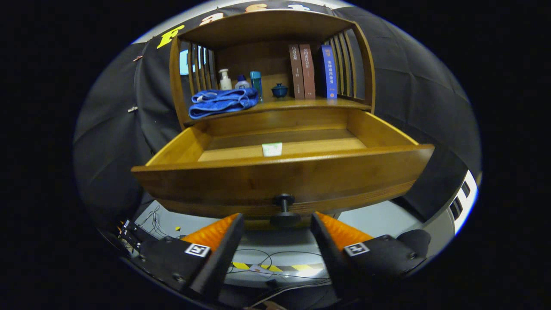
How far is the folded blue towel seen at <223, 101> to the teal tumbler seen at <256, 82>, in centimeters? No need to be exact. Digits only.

23

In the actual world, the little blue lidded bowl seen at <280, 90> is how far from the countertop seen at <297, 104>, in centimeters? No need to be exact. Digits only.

22

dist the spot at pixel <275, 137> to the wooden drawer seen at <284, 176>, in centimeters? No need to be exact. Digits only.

31

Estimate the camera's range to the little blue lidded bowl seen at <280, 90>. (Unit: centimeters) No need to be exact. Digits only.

49

